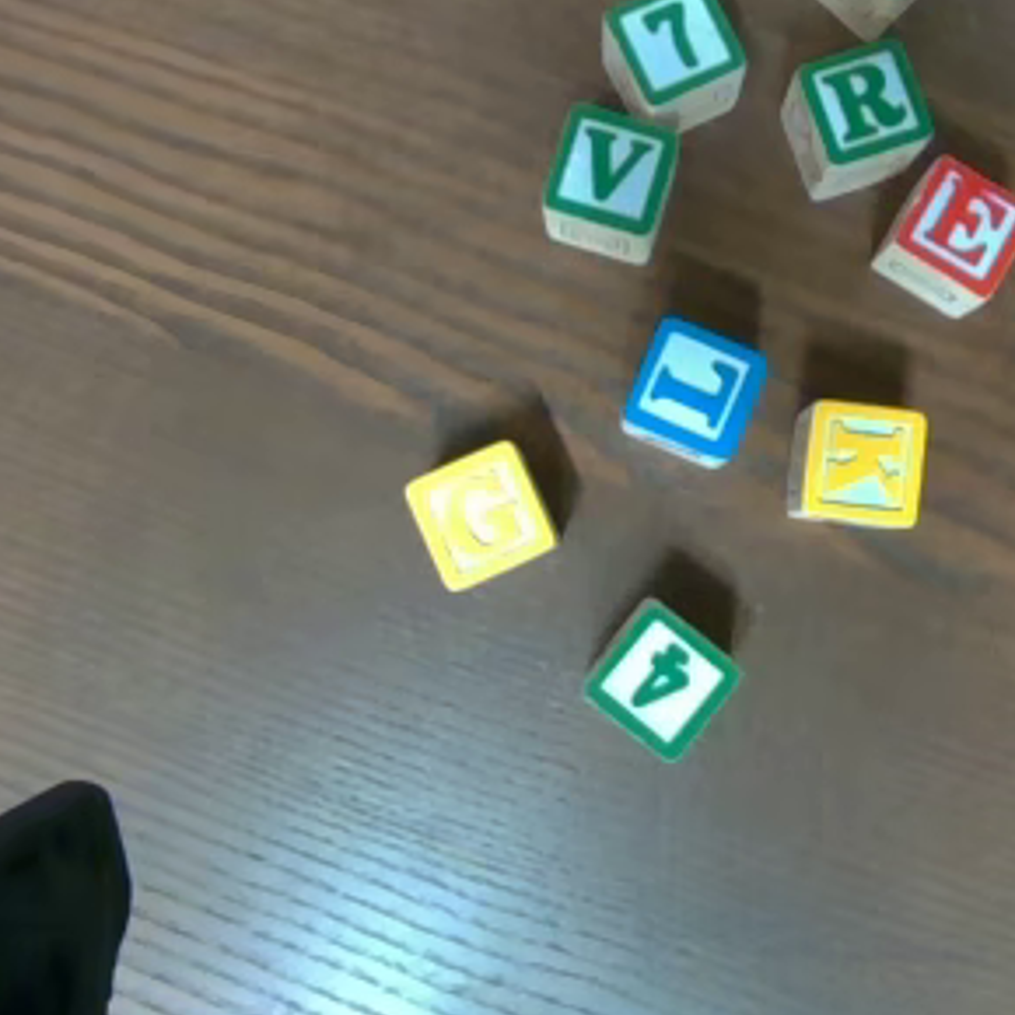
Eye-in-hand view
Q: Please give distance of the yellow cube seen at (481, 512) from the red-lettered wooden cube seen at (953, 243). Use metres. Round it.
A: approx 0.14 metres
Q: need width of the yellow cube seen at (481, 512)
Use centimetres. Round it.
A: It measures about 3 centimetres.
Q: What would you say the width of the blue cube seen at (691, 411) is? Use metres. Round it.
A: About 0.03 metres.
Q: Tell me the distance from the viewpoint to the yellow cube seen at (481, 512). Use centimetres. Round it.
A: 29 centimetres from the camera.
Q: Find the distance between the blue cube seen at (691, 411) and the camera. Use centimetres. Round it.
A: Maybe 29 centimetres.
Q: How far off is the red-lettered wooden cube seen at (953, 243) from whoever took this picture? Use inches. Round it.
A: Somewhere near 12 inches.
